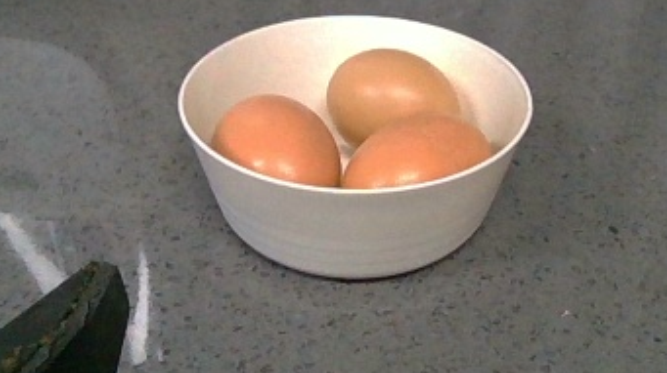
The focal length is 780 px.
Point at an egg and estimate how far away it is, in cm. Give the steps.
Pixel: (270, 133)
Opposite edges: (222, 118), (339, 157)
Size in pixels = sqrt((339 - 222)**2 + (157 - 118)**2) = 123 px
Physical size ~ 4.2 cm
Depth = focal length * physical size / size in pixels = 780 * 4.2 / 123 = 26.6 cm
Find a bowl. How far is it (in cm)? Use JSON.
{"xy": [321, 231], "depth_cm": 23.3}
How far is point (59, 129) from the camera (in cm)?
33.1
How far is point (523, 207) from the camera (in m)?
0.290
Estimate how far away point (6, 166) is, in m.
0.307
